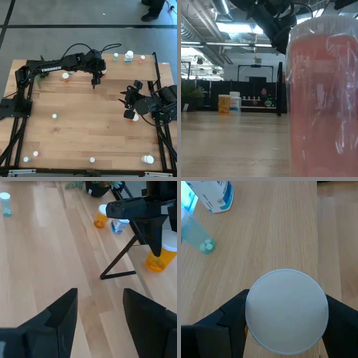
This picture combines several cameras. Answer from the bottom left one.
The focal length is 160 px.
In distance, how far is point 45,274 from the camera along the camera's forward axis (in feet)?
1.317

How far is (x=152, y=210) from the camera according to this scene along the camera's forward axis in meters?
0.215

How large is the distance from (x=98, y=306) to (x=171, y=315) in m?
0.342

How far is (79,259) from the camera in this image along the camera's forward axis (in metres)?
0.457

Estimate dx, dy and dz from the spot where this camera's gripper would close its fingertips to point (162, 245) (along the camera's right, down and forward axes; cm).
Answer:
(10.8, -5.6, 13.8)

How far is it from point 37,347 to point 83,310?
1.157 ft

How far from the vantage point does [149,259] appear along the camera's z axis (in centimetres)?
29.9

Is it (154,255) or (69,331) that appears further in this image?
(154,255)

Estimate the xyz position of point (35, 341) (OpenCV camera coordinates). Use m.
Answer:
(-0.013, 0.018, 0.039)

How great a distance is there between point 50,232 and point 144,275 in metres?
0.306

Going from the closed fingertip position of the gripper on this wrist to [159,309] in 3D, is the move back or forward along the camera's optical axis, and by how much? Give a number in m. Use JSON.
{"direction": "back", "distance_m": 0.036}

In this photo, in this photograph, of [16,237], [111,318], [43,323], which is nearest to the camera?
[43,323]

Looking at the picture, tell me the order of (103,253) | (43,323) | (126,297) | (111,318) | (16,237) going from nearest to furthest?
1. (43,323)
2. (126,297)
3. (111,318)
4. (16,237)
5. (103,253)

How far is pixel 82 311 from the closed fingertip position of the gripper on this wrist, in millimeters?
287

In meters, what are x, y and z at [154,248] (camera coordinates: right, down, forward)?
(0.107, -0.034, 0.261)

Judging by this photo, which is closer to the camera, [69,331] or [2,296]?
[69,331]

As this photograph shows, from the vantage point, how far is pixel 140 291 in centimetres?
46.5

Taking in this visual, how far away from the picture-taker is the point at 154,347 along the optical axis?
67 millimetres

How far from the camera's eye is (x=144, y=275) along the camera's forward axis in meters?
0.300

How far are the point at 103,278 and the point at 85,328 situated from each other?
14.5cm

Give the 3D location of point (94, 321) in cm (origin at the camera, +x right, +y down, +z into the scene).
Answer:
(1.3, 12.3, 38.0)

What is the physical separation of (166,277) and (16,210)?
1.489ft

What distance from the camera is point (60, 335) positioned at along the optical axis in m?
0.063

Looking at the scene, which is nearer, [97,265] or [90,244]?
[97,265]

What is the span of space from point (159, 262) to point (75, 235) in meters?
0.289

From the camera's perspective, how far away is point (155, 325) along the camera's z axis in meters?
0.065

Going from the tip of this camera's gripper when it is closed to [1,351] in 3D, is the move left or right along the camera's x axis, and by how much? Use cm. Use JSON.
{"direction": "left", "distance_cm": 2.8}
